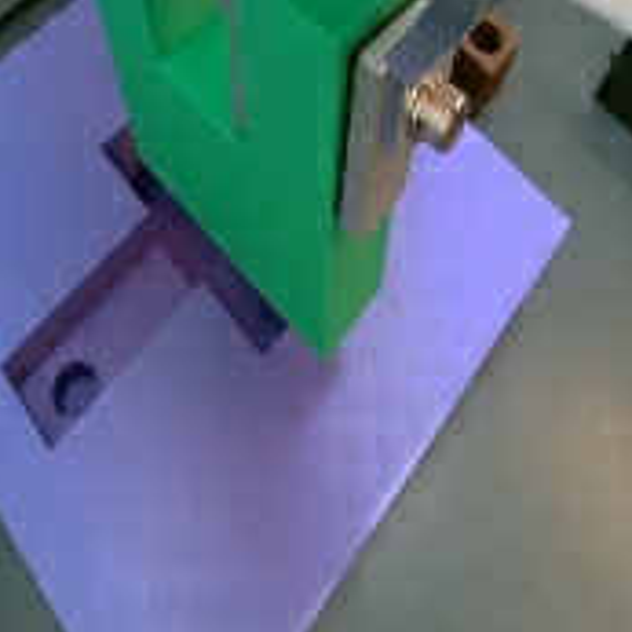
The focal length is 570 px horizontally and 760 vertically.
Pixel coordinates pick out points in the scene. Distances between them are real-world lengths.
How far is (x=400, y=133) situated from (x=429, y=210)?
14.4 cm

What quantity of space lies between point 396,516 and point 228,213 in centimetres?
14.0

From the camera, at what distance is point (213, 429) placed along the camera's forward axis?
21.5 centimetres

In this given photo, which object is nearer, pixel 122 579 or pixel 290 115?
pixel 290 115

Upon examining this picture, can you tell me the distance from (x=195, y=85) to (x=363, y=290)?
0.070 metres

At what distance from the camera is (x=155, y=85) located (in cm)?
17.4

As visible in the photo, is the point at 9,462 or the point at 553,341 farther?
the point at 553,341

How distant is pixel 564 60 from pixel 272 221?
0.280 m

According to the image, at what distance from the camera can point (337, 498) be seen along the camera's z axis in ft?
0.697

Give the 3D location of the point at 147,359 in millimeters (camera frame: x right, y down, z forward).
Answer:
(-66, 13, 220)

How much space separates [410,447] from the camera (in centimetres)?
22.1

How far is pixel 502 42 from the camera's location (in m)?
0.321

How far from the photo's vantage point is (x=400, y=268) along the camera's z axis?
0.243 meters

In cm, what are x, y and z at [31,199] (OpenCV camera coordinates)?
(-12.3, -3.8, 23.6)

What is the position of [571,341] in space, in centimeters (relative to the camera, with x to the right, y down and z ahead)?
(13.0, 0.9, 30.1)

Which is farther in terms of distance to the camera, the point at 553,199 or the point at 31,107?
the point at 553,199

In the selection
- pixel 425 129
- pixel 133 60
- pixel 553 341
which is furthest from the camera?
pixel 553 341

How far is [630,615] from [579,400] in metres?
0.073

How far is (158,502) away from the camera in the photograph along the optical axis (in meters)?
0.205

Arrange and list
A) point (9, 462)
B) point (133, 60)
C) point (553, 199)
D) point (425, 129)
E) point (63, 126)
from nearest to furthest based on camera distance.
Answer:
point (425, 129), point (133, 60), point (9, 462), point (63, 126), point (553, 199)

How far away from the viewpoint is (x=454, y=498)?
271 mm

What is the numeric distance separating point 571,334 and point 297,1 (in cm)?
24.1

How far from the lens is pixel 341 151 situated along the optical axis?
0.129 meters
